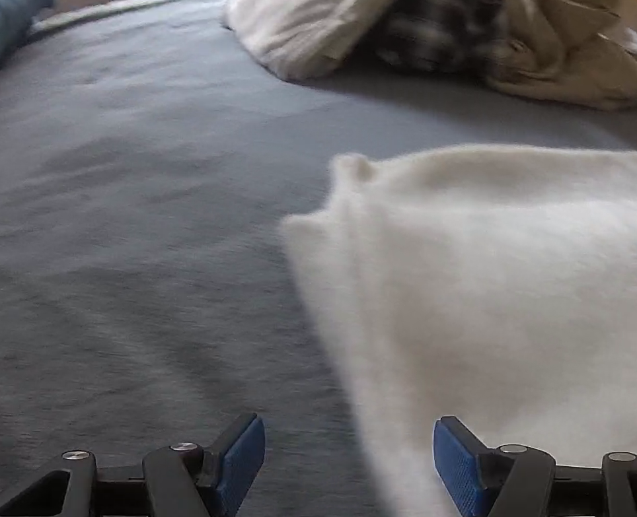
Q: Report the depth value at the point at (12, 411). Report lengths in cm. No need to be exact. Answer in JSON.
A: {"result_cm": 21}
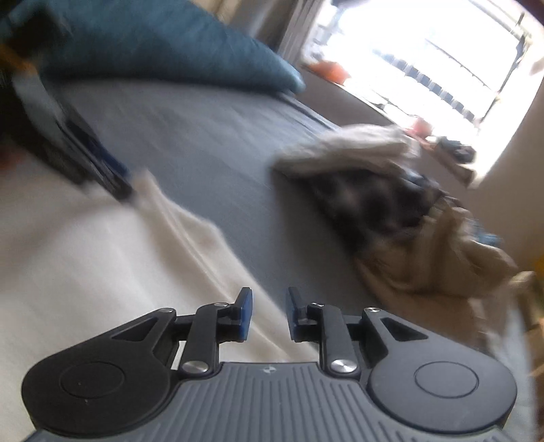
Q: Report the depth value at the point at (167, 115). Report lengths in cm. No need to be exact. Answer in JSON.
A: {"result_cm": 41}
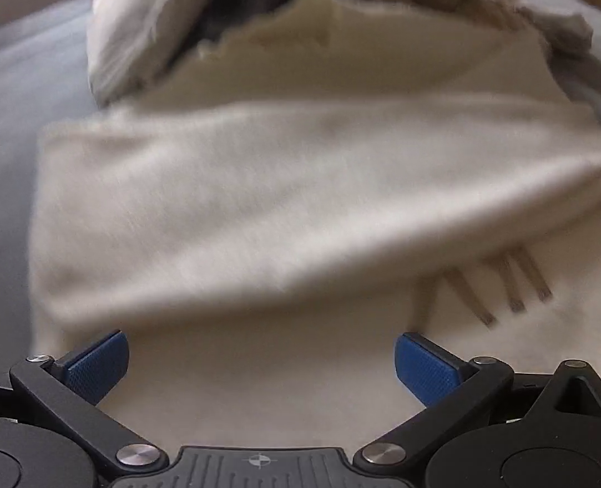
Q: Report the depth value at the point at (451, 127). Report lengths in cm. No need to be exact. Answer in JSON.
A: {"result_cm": 27}
